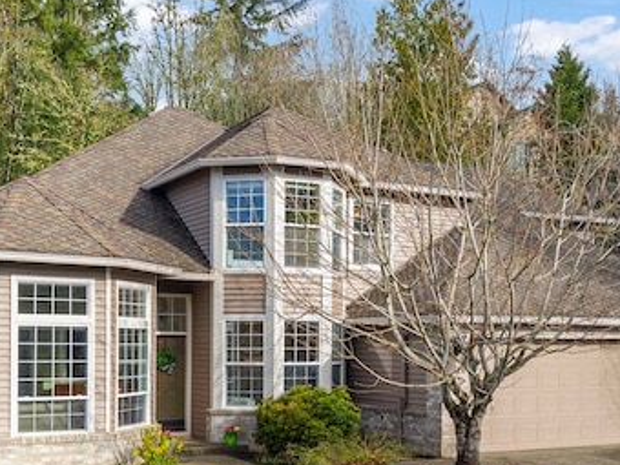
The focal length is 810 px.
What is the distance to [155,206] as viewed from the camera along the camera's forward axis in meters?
17.4

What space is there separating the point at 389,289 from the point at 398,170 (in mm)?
1850

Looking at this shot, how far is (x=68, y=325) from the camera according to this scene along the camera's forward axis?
1270 centimetres

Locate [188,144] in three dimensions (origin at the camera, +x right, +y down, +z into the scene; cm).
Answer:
(-297, -214, 1995)

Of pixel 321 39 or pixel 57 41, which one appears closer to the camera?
pixel 321 39

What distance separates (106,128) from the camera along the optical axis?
24.9 m

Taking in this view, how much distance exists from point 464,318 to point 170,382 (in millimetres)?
6654

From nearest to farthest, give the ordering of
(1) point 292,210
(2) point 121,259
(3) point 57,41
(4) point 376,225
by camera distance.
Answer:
(4) point 376,225
(2) point 121,259
(1) point 292,210
(3) point 57,41

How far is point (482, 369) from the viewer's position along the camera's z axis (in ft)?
39.5

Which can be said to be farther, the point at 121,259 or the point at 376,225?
the point at 121,259

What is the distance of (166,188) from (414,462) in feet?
26.4

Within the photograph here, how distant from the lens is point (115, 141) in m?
19.3

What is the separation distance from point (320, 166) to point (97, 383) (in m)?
5.66

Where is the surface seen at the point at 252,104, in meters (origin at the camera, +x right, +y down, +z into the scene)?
(-2.12, -4.68, 30.04)

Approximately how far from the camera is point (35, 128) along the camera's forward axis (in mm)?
23640

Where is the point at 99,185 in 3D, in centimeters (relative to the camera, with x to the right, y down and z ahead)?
(-451, -101, 1744)

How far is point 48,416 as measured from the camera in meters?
12.4

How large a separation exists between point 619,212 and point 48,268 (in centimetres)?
896

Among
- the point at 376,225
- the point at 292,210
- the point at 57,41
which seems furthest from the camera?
the point at 57,41

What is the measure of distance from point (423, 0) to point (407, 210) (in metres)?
17.4

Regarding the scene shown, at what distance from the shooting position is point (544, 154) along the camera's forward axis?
11.9m

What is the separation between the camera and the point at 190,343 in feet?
54.1

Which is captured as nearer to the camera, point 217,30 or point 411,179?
point 411,179
